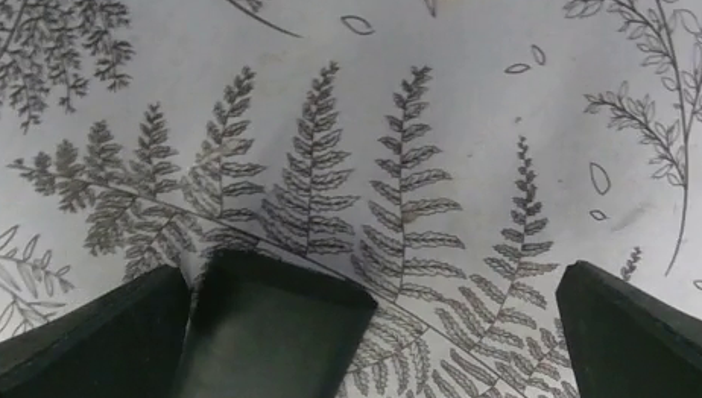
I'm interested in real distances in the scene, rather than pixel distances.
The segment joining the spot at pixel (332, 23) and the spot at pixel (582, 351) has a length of 9 cm.
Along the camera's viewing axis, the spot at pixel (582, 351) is 13 cm out.
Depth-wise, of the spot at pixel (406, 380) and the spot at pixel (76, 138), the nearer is the spot at pixel (76, 138).
